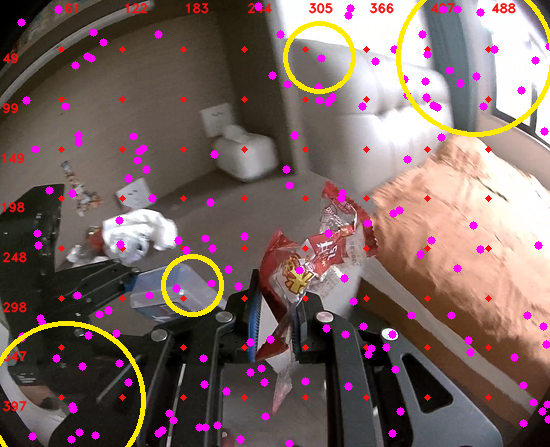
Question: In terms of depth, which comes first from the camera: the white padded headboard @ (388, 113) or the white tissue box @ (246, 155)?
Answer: the white tissue box

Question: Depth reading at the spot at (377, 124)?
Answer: 24.9 inches

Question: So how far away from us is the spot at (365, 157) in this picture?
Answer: 25.2 inches

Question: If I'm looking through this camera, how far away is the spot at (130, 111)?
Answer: 15.0 inches

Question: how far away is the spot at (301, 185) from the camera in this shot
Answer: 17.5 inches

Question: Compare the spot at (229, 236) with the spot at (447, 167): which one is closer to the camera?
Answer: the spot at (229, 236)

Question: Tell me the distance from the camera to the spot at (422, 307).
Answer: 19.8 inches

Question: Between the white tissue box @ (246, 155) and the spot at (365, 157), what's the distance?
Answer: 16.5 inches

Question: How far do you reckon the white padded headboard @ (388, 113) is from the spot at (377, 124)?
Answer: 5.1 inches

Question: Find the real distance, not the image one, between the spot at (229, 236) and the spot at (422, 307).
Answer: 23.9 inches

